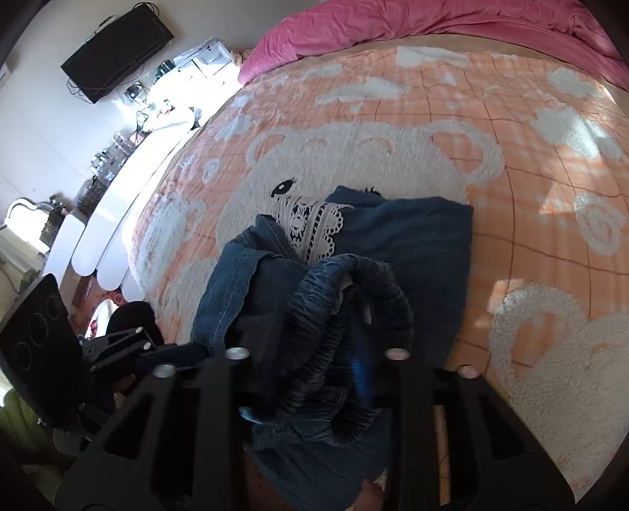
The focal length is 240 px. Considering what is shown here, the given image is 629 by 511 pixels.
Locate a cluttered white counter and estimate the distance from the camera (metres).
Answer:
(133, 159), 1.042 metres

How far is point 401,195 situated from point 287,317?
0.153 m

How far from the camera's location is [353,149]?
10.38 inches

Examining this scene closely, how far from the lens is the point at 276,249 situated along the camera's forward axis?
0.174 metres

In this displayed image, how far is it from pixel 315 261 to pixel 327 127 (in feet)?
0.765

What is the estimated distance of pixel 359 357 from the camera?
7.8cm

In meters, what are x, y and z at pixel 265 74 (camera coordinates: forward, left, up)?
(0.744, 0.190, 0.681)

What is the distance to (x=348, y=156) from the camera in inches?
10.28

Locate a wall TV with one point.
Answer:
[117,51]

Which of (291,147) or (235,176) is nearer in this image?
(291,147)

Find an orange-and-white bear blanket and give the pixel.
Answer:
[530, 157]

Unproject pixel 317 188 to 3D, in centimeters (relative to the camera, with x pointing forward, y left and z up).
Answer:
(25.9, -0.4, 6.8)

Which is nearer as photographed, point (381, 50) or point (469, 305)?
point (469, 305)

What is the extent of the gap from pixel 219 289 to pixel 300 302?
0.071 meters

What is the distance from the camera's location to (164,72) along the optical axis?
108.7 centimetres

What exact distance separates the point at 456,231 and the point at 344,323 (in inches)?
3.62

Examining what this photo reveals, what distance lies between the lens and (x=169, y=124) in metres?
1.150

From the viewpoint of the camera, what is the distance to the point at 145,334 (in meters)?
0.157

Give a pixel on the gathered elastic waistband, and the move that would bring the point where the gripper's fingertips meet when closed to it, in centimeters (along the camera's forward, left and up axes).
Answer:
(383, 280), offset (-1.1, -3.4, 2.1)

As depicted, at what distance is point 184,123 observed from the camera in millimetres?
1209
